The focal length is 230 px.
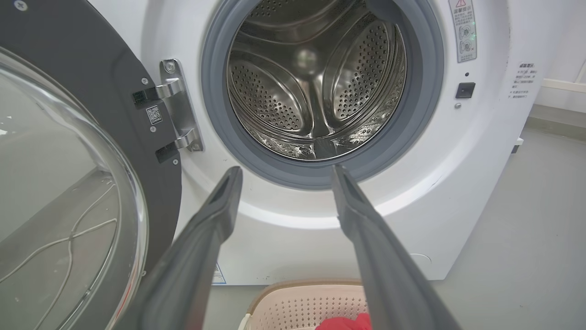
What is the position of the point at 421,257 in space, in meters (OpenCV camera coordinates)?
(0.283, 0.215, 0.486)

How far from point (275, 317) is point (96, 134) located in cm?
46.0

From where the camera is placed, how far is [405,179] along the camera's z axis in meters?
0.400

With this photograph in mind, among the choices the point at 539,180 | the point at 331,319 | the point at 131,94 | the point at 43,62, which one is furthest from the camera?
the point at 539,180

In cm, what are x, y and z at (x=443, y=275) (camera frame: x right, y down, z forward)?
(36.6, 28.0, 53.0)

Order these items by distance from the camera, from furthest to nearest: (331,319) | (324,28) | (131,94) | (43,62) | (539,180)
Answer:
(539,180) → (324,28) → (331,319) → (131,94) → (43,62)

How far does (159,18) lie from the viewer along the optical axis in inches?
10.91

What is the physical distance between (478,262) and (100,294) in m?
0.802

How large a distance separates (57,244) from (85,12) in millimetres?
230

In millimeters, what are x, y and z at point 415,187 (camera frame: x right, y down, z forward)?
(220, 50, 402)

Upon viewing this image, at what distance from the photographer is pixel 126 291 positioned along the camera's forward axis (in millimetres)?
207

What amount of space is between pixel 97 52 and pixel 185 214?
0.295 meters

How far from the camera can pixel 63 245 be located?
223 mm

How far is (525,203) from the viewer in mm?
744

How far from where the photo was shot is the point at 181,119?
34.2 cm

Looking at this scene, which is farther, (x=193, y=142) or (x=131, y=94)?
(x=193, y=142)

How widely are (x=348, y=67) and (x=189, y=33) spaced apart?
0.494 meters

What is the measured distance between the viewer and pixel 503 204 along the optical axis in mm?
750

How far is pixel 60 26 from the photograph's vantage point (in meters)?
0.183

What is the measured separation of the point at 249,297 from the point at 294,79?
0.604m

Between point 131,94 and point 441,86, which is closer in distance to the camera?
point 131,94

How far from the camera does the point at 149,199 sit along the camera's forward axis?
0.943ft

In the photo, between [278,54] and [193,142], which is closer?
[193,142]
